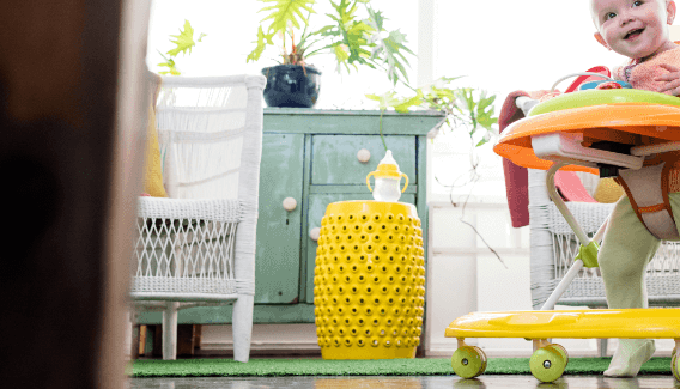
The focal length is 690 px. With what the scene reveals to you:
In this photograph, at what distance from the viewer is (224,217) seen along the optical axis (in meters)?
1.96

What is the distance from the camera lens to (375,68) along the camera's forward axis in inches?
106

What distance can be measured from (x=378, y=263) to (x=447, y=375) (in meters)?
0.73

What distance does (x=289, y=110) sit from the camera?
254cm

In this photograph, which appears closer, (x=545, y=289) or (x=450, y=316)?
(x=545, y=289)

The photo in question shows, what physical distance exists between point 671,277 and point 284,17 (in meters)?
1.55

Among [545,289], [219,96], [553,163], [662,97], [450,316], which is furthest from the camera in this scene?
[450,316]

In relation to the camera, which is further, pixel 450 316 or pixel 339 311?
pixel 450 316

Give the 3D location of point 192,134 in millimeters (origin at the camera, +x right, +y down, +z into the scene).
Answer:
(-482, -195, 2284)

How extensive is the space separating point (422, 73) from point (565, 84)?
2.38 ft

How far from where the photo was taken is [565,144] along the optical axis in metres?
1.17

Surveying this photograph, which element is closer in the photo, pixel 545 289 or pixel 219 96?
pixel 545 289

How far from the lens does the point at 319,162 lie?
2.53 meters

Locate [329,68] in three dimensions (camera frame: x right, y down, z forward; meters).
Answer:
(-0.05, -0.57, 3.17)

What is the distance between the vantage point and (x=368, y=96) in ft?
8.83

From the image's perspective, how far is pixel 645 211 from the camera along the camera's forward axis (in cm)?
135

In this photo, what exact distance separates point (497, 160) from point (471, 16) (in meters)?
0.77

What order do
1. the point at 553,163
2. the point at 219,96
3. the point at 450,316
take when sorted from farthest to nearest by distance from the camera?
the point at 450,316
the point at 219,96
the point at 553,163

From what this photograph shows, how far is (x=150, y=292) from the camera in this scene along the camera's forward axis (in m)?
1.86

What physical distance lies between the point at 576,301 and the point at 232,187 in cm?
108

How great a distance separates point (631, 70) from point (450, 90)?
1387mm

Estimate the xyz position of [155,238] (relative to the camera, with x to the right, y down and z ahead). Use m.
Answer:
(-0.52, 0.12, 1.97)

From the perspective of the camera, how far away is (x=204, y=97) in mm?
2290
